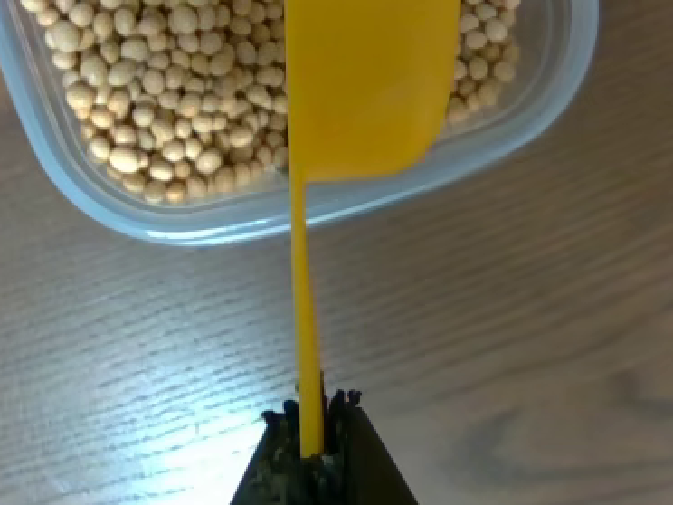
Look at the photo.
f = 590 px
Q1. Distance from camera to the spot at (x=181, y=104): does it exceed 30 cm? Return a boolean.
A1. false

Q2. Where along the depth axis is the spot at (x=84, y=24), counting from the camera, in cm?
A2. 15.2 cm

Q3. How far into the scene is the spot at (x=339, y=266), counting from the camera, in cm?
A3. 24.4 cm

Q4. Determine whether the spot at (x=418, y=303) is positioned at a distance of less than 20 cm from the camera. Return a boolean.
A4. false

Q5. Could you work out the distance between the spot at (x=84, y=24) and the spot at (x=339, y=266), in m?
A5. 0.133 m

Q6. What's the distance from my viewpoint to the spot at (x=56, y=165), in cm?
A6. 14.8 cm

